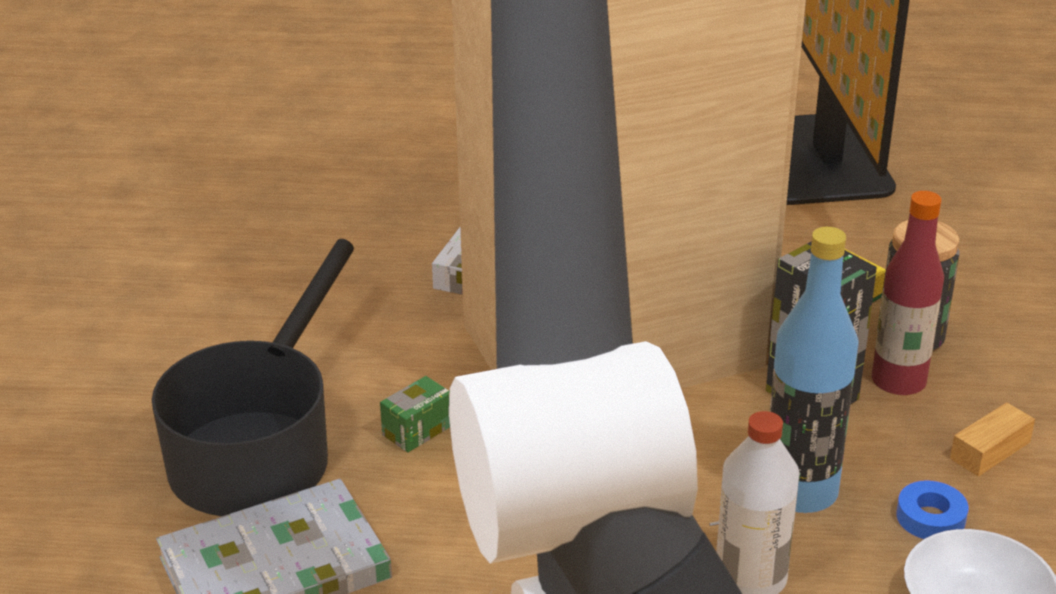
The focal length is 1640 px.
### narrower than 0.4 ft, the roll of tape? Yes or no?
Yes

